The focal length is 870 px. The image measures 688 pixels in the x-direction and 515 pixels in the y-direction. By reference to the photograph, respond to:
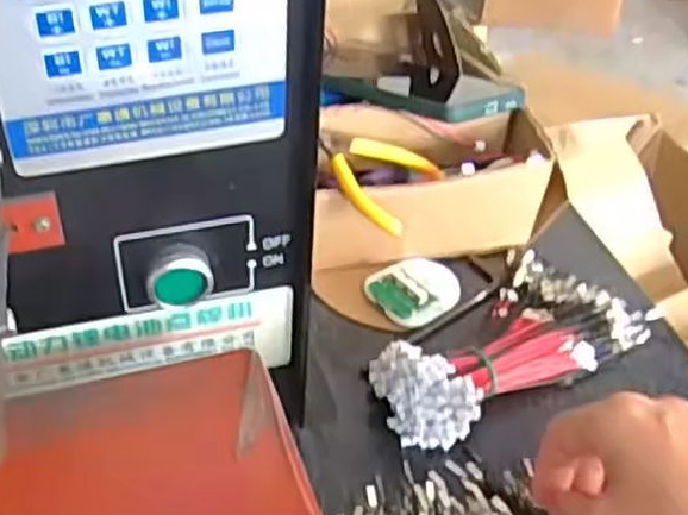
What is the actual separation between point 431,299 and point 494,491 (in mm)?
141

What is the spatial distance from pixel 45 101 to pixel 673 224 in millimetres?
1085

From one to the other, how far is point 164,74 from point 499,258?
350 mm

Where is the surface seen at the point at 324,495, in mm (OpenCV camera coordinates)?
(-11, 126, 456)

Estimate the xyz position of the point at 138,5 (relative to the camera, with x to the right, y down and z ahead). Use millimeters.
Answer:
(-70, -86, 296)

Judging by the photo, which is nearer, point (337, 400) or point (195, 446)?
point (195, 446)

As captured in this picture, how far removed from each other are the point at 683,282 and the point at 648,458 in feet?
3.06

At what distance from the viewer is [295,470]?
325mm

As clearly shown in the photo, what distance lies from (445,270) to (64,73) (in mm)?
342

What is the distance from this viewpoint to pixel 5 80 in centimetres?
29.7

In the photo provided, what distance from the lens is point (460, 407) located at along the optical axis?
46.2 centimetres

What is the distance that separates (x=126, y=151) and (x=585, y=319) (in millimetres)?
321

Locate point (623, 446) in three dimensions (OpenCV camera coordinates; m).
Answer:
(0.111, 0.076, 0.362)

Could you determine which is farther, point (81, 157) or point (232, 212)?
point (232, 212)

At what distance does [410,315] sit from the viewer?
55.5cm

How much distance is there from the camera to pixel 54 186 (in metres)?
0.33

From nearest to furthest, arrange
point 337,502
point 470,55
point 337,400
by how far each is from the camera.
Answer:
point 337,502, point 337,400, point 470,55

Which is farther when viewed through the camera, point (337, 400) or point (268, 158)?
point (337, 400)

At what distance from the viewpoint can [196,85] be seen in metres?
0.32

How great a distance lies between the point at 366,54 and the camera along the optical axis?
0.72 meters

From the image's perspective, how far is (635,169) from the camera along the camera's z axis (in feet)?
4.20

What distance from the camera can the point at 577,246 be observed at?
64.1cm

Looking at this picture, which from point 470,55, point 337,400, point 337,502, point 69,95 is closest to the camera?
point 69,95
